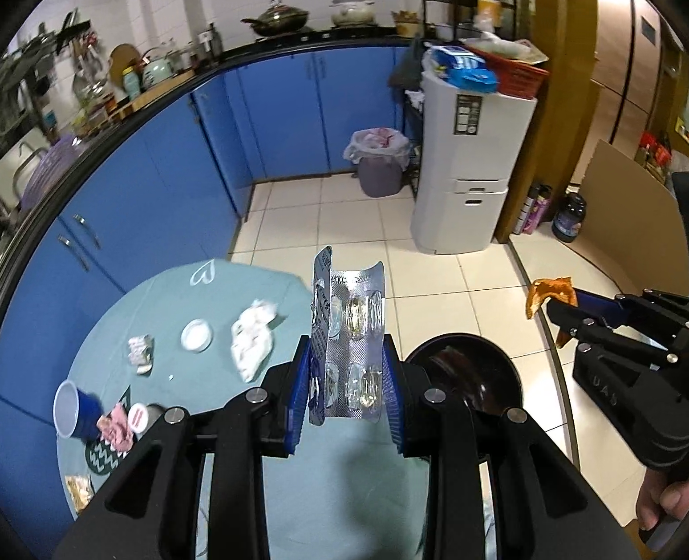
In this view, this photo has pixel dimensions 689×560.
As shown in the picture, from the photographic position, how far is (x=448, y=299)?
39.11 inches

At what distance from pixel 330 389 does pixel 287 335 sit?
18.0 centimetres

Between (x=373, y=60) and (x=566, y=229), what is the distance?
1.239m

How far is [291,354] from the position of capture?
11.09 inches

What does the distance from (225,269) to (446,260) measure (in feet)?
3.132

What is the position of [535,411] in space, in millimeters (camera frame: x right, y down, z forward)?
(650, 448, 691)

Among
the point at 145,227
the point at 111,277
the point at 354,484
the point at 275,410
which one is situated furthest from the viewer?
the point at 145,227

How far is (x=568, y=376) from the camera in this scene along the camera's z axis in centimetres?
70.3

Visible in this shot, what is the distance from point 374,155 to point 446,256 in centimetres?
56.1

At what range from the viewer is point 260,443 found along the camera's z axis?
62mm

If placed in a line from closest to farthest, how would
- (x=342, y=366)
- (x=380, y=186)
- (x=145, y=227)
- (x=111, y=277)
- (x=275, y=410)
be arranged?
(x=275, y=410) → (x=342, y=366) → (x=111, y=277) → (x=145, y=227) → (x=380, y=186)

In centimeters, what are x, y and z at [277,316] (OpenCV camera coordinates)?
(-7.8, 4.2, 31.1)

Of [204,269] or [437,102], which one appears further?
[437,102]

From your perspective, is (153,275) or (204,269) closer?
(204,269)

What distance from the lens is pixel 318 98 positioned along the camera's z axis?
3.738 ft

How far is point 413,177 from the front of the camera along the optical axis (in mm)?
1344

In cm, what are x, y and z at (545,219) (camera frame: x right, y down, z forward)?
(106.2, -32.3, 114.9)

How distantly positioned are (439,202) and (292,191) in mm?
877

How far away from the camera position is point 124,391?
0.260 meters

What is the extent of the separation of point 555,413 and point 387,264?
89.8 centimetres

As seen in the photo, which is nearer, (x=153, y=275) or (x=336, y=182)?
(x=153, y=275)

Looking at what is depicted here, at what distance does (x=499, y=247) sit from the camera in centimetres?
112.6

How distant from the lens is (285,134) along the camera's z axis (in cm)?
129.5
